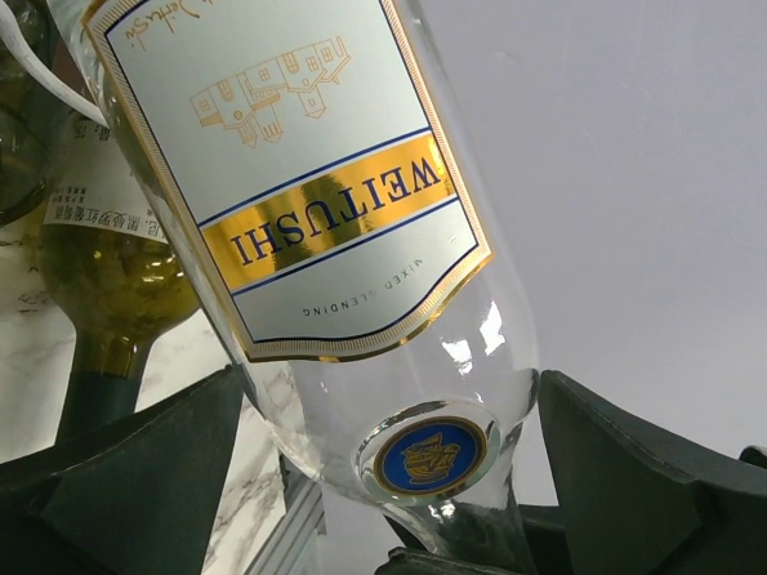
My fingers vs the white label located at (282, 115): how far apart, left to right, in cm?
1.7 cm to the left
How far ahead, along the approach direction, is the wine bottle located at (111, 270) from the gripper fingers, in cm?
roughly 6.6 cm
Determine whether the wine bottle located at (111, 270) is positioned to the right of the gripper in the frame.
no
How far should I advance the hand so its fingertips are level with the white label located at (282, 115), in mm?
roughly 7 mm
